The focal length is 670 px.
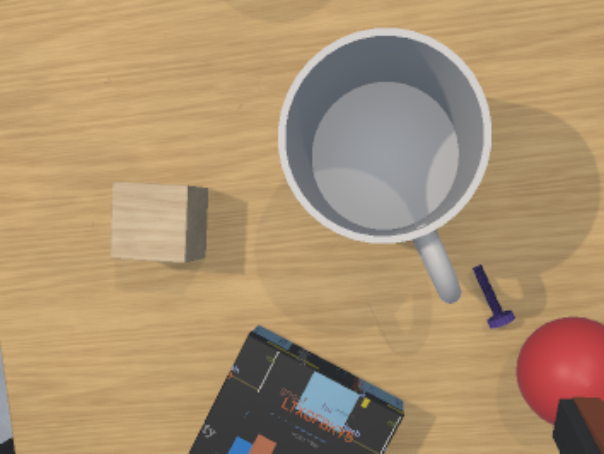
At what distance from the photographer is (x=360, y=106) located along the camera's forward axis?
0.363 m

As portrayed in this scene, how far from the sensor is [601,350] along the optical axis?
0.304m

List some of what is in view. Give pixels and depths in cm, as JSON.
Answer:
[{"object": "bolt", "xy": [492, 299], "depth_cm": 35.0}, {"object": "box", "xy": [294, 436], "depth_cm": 34.5}, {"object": "mug", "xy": [388, 142], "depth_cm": 36.1}, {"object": "ball", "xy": [575, 366], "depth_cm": 30.3}, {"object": "block", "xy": [159, 222], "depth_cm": 34.2}]

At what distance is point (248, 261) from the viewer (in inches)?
14.84

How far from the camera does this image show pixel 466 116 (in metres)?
0.303

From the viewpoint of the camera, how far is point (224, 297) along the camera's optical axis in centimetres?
37.9

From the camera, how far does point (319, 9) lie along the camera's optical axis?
1.209 ft

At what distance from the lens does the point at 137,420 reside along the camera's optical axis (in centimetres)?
38.8

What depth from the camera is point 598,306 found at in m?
0.353

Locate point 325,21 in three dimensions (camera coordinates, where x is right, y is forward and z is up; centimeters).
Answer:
(1.3, 36.8, 11.1)
